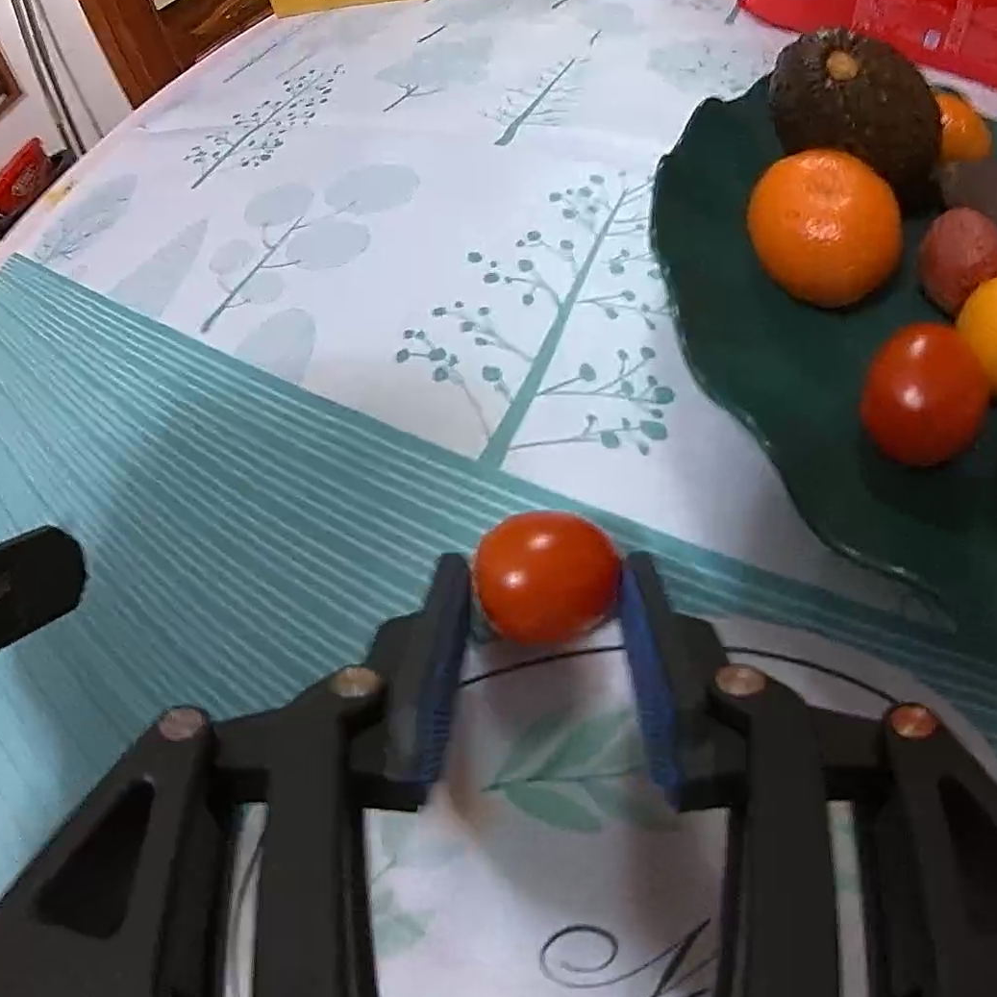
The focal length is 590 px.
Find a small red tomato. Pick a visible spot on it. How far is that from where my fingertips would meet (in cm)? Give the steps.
Where the fingertips would meet: pixel (548, 577), depth ≈ 12.9 cm
Small red tomato: pixel (543, 572), depth ≈ 11.0 cm
Forward = object depth - fingertip depth = 11.0 - 12.9 = -1.9 cm
Right of the fingertips ≈ -0.1 cm
Down from the fingertips ≈ -0.7 cm
Total distance = √(forward² + right² + down²) = √((-1.9)² + (-0.1)² + (-0.7)²) = 2.0 cm
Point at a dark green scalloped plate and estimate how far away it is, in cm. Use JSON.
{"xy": [960, 529], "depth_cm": 11.3}
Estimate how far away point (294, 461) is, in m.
0.155
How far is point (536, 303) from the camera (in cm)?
17.6
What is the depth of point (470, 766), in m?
0.109
